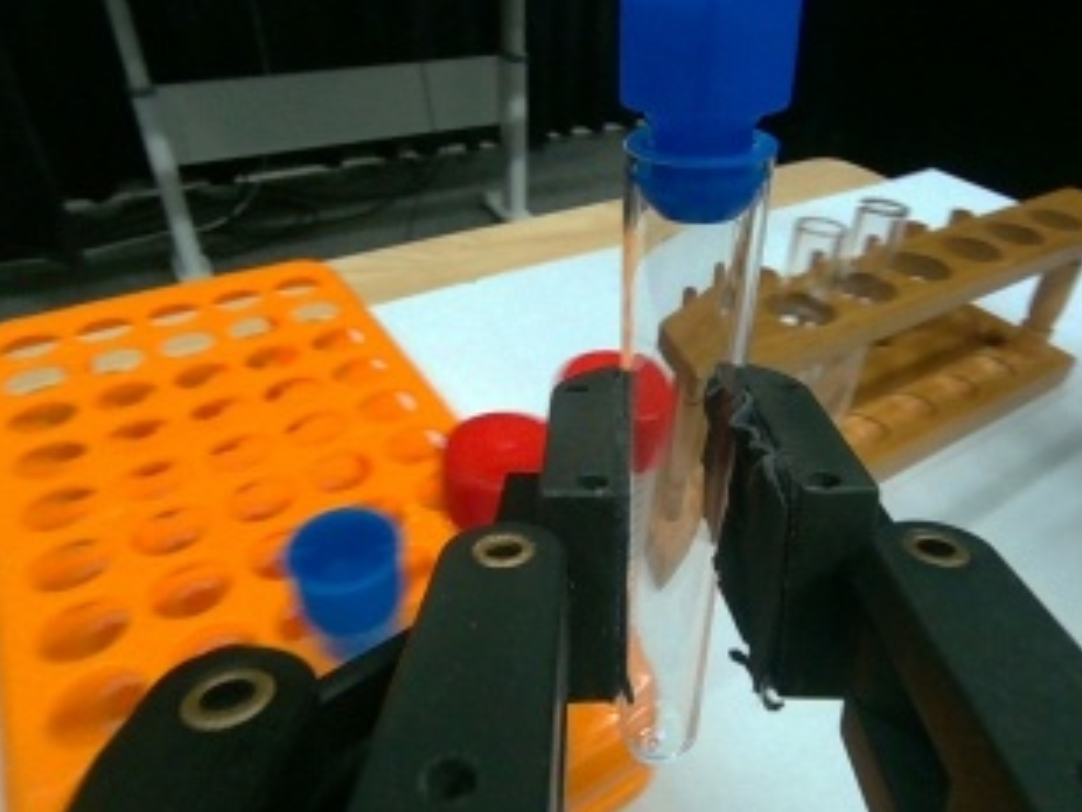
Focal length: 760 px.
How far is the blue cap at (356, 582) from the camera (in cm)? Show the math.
True span ≈ 1.4 cm
Edges: (295, 582), (397, 582)
Apparent span = 397 - 295 = 102 px
Depth = focal length × true span / apparent span = 760 × 1.4 / 102 = 10.4 cm
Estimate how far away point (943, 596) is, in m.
0.06
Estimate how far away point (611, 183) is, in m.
2.17
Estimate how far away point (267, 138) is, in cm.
154.2
